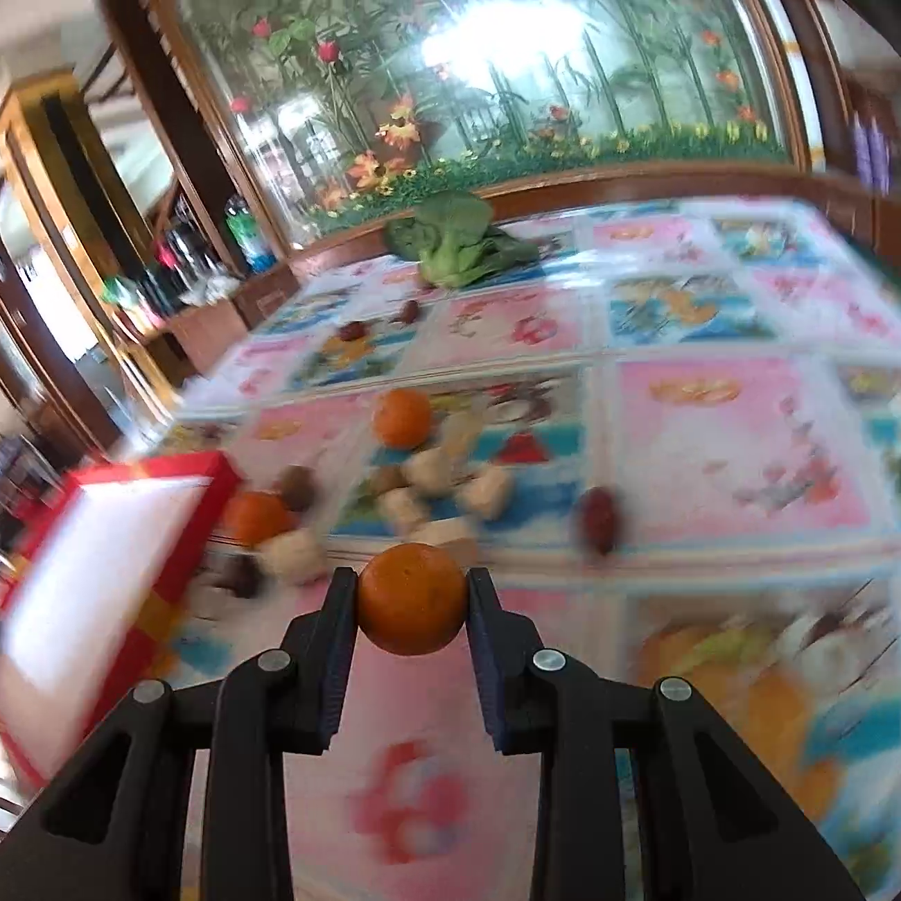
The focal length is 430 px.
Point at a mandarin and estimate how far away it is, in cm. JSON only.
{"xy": [412, 608], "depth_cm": 10.4}
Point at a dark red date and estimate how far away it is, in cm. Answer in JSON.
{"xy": [601, 520], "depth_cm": 14.7}
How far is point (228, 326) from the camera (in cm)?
144.6
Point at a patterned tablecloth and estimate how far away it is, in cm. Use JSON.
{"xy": [728, 444], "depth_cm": 15.9}
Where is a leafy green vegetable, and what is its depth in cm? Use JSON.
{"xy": [450, 240], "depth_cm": 37.9}
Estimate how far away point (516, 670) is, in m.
0.07
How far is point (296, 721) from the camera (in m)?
0.06
